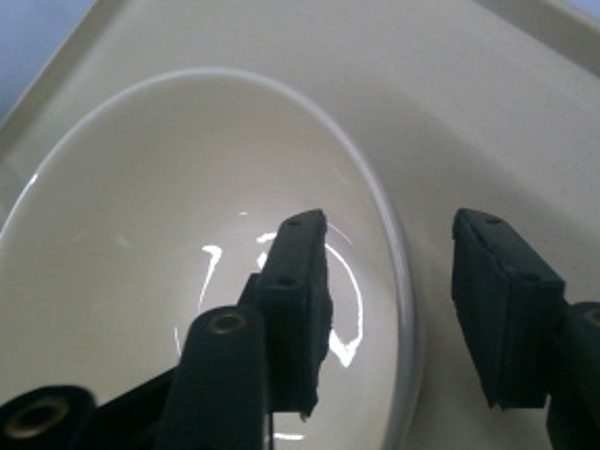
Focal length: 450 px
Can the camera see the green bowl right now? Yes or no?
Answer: No.
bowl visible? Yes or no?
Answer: Yes.
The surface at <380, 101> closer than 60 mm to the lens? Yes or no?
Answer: No.
